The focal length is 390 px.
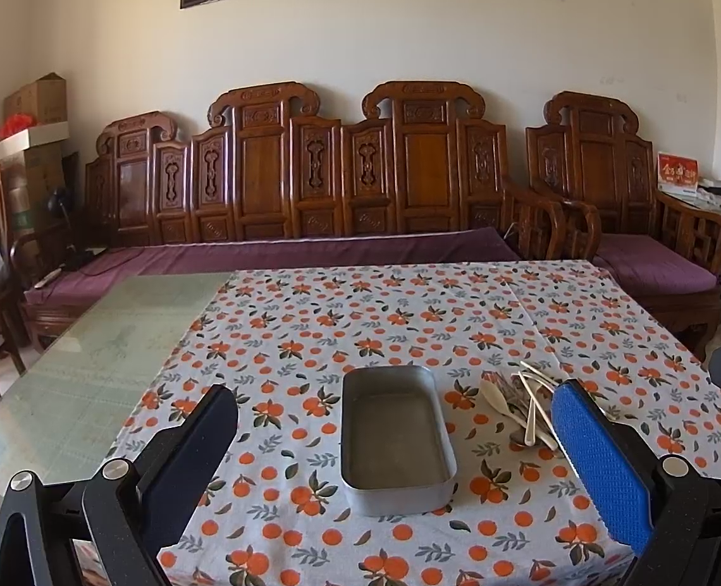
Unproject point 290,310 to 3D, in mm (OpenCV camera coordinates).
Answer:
(-149, 38, 818)

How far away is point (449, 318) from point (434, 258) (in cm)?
59.6

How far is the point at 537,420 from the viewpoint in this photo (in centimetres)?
46.8

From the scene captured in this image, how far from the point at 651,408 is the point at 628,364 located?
11.8 cm

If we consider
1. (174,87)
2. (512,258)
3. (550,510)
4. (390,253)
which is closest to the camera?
(550,510)

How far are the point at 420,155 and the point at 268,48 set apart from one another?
854 millimetres

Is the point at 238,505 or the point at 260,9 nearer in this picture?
the point at 238,505

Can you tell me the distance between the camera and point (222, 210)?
65.12 inches

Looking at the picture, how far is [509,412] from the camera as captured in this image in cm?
50.1

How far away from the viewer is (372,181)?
5.209 ft

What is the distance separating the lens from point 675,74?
127.8 cm

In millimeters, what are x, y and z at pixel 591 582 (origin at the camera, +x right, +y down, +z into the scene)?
(250, 337, 291)

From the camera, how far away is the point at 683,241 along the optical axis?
124.7cm

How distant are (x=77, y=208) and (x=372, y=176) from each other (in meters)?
1.62

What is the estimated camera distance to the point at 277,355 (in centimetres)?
67.5

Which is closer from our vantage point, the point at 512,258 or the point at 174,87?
the point at 512,258

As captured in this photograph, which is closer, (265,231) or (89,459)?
(89,459)

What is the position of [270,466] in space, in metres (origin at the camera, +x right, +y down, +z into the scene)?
(-0.117, 0.220, 0.449)

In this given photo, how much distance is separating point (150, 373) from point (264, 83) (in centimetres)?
140.2

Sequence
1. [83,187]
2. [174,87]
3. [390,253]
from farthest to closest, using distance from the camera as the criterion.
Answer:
[83,187]
[174,87]
[390,253]

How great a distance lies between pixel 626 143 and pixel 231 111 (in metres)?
1.86

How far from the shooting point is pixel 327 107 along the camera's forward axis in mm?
1561

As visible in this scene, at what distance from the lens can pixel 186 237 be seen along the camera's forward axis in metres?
1.69
